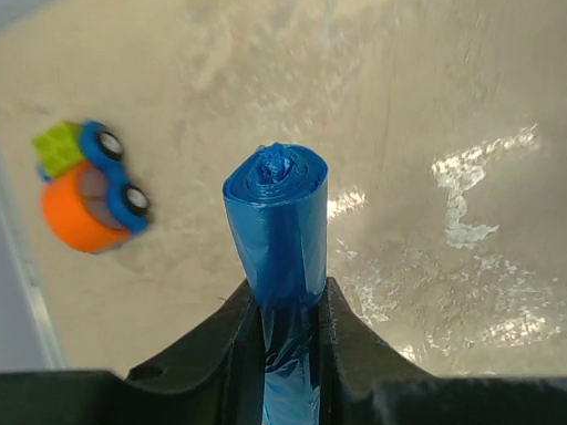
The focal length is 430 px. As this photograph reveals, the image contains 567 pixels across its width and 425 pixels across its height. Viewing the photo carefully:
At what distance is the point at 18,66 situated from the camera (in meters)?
0.385

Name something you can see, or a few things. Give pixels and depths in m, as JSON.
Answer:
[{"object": "table", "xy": [486, 109], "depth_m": 0.272}]

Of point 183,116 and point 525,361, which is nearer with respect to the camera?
point 525,361

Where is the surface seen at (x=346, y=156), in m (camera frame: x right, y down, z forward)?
(0.044, -0.039, 0.302)

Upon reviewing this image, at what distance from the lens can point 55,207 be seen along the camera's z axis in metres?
0.311

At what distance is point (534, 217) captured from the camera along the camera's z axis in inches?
10.50

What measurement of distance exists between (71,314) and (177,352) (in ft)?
1.134

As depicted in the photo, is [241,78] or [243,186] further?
[241,78]

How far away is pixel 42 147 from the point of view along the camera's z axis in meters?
0.329

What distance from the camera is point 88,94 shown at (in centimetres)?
36.5

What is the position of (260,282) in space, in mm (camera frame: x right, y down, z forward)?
(-6, 18, 110)

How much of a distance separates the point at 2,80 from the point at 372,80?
1.055 feet

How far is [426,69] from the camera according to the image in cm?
28.2

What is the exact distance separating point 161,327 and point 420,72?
27.6 centimetres

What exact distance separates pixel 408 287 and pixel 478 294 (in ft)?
0.154

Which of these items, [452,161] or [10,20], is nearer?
[452,161]

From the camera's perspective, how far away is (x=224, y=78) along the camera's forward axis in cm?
32.7

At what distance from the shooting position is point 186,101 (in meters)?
0.338
